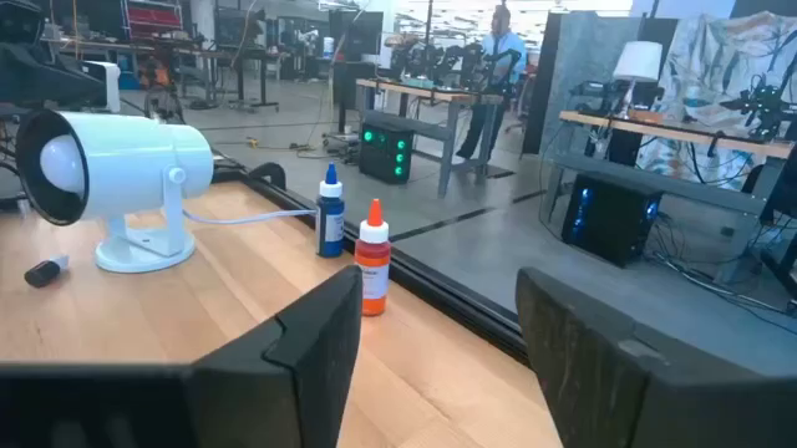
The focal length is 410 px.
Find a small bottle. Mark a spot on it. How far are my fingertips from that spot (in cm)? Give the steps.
Where the fingertips would meet: pixel (436, 291), depth ≈ 10.9 cm
Small bottle: pixel (371, 247), depth ≈ 39.9 cm
Ahead = object depth − fingertip depth = 39.9 − 10.9 = 29.0 cm
Right of the fingertips ≈ -3.5 cm
Down from the fingertips ≈ 0.6 cm
Straight-line distance = √(ahead² + right² + down²) = √(29.0² + (-3.5)² + 0.6²) = 29.2 cm
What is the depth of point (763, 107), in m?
2.578
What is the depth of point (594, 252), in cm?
277.3
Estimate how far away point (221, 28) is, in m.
3.908
